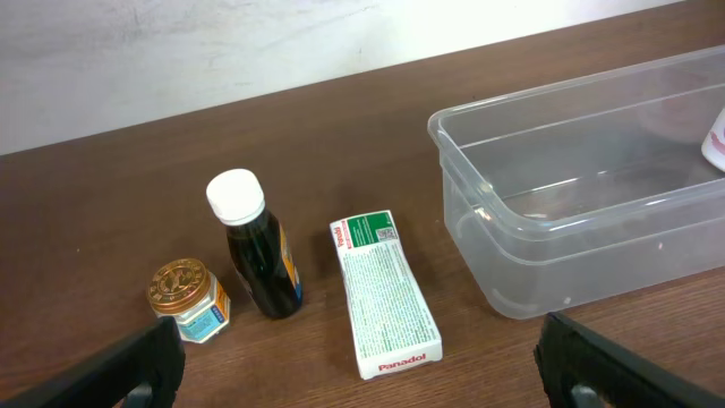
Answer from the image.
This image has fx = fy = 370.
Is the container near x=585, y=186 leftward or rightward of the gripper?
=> right
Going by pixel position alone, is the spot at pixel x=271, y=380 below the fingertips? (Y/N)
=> Y
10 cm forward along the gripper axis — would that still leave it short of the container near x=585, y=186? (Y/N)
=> Y
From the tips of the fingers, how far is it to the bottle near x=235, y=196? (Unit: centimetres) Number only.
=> 14.2
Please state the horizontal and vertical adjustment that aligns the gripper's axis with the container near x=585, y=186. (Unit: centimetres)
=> 20.1 to the right / 5.8 down
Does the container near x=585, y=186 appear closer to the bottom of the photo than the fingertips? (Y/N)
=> N
